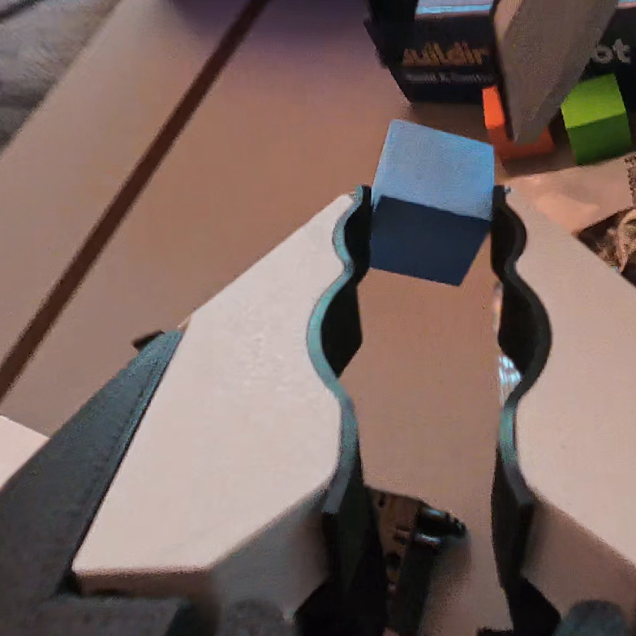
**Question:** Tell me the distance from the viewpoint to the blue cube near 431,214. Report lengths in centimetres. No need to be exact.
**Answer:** Its depth is about 13 cm.

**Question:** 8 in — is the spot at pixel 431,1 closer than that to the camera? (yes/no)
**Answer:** No.

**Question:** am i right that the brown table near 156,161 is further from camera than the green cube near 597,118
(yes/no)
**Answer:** Yes.

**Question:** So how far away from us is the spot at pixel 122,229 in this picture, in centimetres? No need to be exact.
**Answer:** Roughly 41 cm.

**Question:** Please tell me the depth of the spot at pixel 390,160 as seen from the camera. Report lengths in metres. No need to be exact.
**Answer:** Estimated at 0.14 m.

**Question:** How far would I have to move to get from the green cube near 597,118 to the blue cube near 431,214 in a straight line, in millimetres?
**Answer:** That's roughly 156 mm.

